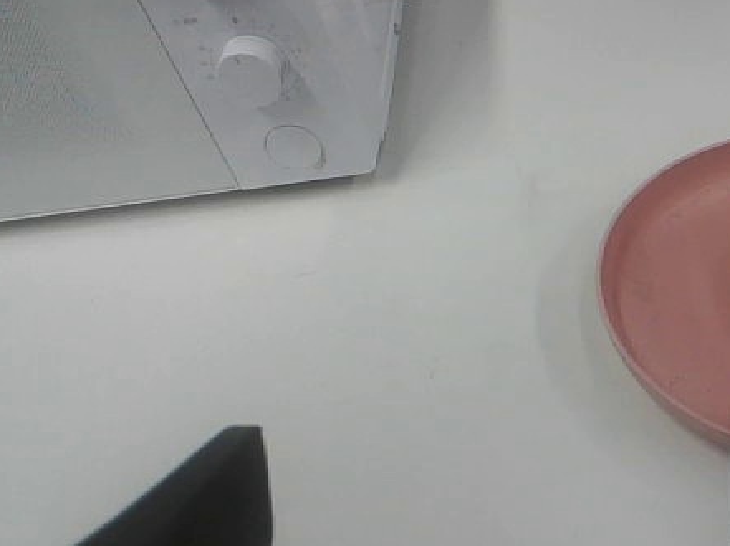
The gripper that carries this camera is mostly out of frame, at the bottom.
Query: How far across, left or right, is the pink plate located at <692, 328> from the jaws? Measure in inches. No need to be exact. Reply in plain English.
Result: The off-center distance of the pink plate located at <692, 328> from the gripper centerline is 4 in to the right.
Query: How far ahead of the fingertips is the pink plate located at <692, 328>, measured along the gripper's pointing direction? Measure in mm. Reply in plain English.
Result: Measured along the approach axis, the fingertips are short of the pink plate located at <692, 328> by 287 mm.
